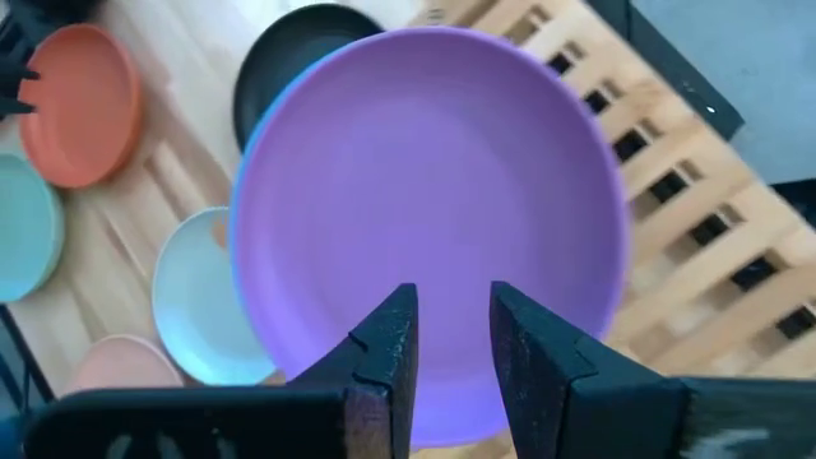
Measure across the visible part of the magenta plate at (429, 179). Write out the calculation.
Real size ≈ 19.5 cm
Edges: (282, 367), (569, 92)
Apparent size = √((569 - 282)² + (367 - 92)²) = 397 px
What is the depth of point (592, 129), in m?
0.174
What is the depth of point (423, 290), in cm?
22.8
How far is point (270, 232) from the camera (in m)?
0.232
